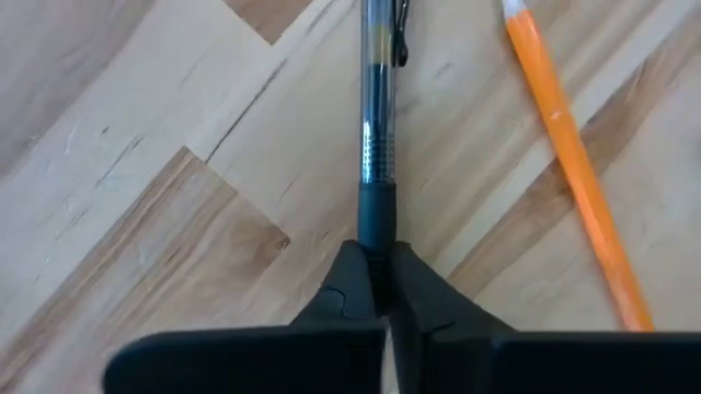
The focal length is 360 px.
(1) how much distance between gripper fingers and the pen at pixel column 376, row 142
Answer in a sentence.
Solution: That's about 3.9 centimetres.
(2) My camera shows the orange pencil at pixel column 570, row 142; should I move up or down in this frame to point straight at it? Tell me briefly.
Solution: Up, in the image.
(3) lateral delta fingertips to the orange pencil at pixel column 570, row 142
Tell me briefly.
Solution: 5.0 centimetres to the right or so.
